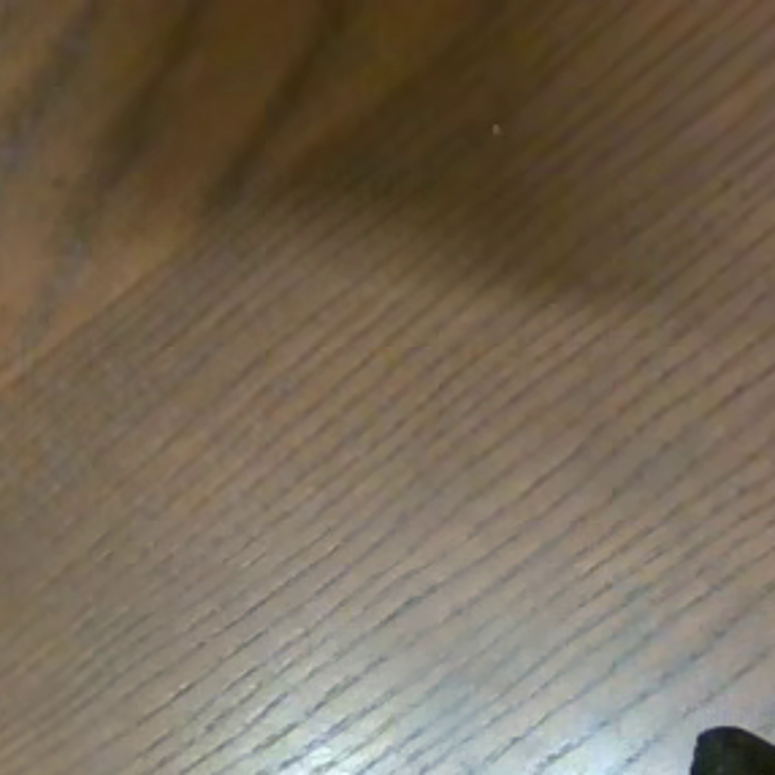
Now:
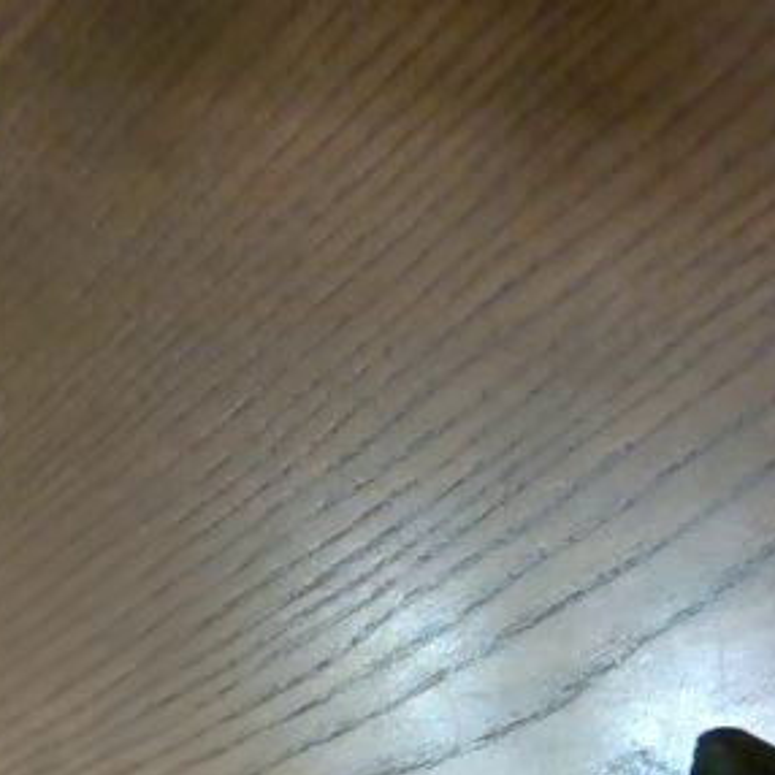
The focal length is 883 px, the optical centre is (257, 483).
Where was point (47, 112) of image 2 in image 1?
[29, 438]
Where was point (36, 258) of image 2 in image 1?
[9, 553]
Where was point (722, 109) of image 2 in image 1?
[571, 480]
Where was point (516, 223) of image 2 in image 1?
[415, 554]
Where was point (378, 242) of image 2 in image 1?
[302, 561]
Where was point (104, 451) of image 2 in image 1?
[58, 721]
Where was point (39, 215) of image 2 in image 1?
[15, 518]
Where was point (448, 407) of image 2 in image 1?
[362, 699]
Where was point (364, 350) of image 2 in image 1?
[290, 648]
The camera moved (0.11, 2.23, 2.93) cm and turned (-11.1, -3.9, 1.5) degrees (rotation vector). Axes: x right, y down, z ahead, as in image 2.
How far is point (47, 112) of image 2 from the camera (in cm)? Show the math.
Match in image 1: (29, 438)
Lens distortion: small
Corrected for the turn = (29, 438) rotated by (11.1, 3.9, -1.5) degrees = (83, 270)
Parallax in y = 270 - 112 = 158 px
Pixels from centre = 270 - 483 = -213 px
Depth = (focal length * move down - pixels from centre * move ahead) / parallax = (883 * 2.23 - (-213) * 2.93) / 158 = (1969.09 - (-624.09)) / 158 = 2593.18 / 158 = 16.4 cm
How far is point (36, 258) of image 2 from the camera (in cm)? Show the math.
Match in image 1: (9, 553)
Lens distortion: small
Corrected for the turn = (9, 553) rotated by (11.1, 3.9, -1.5) degrees = (72, 387)
Parallax in y = 387 - 258 = 129 px
Pixels from centre = 387 - 483 = -96 px
Depth = (focal length * move down - pixels from centre * move ahead) / parallax = (883 * 2.23 - (-96) * 2.93) / 129 = (1969.09 - (-281.28)) / 129 = 2250.37 / 129 = 17.4 cm
